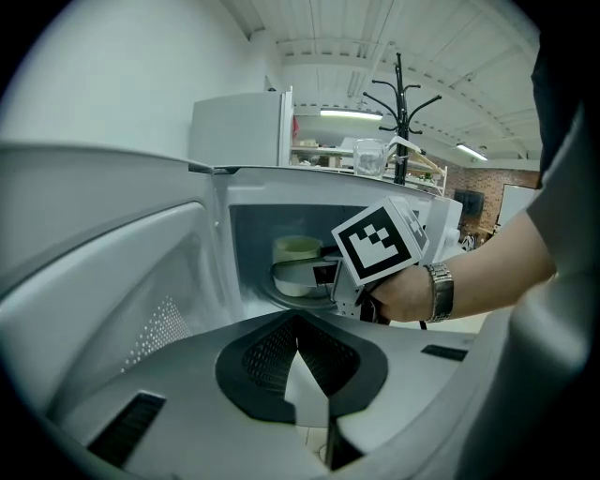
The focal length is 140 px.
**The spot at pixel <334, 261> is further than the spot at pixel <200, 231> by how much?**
Roughly 3 inches.

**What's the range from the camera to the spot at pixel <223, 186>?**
Depth: 4 inches.

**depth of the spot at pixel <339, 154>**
Roughly 115 inches from the viewpoint.

